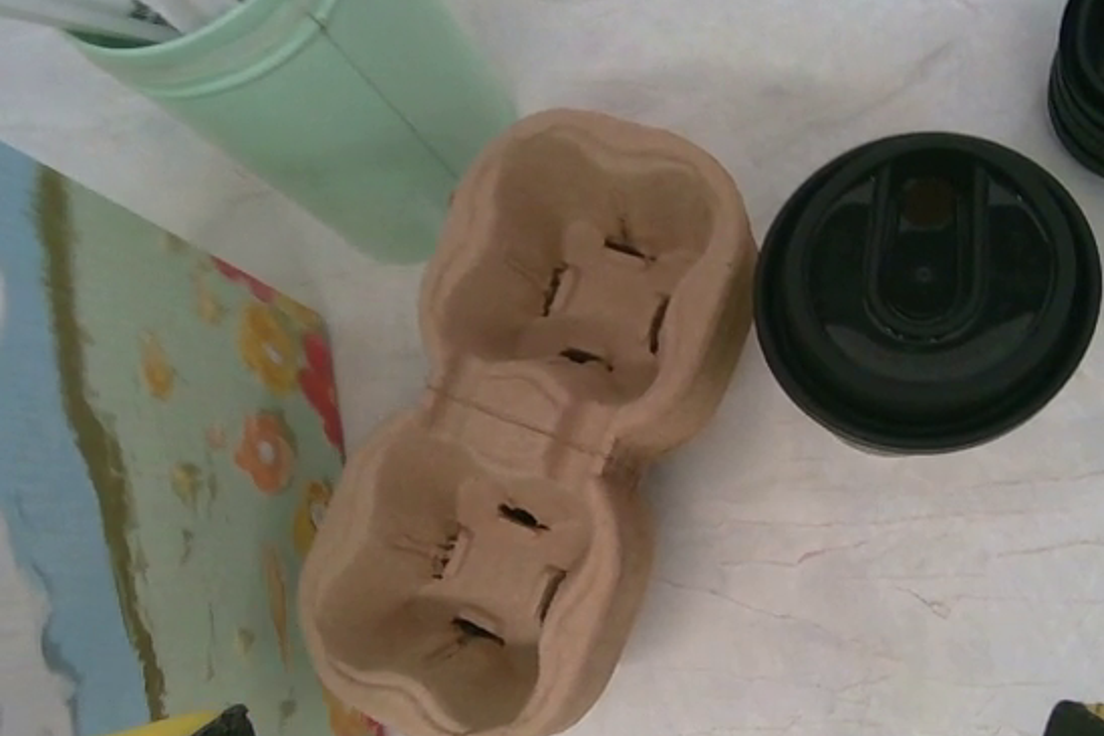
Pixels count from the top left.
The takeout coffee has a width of 87 mm.
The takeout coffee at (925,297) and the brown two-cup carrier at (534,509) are 145 mm apart.
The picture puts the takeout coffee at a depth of 203 mm.
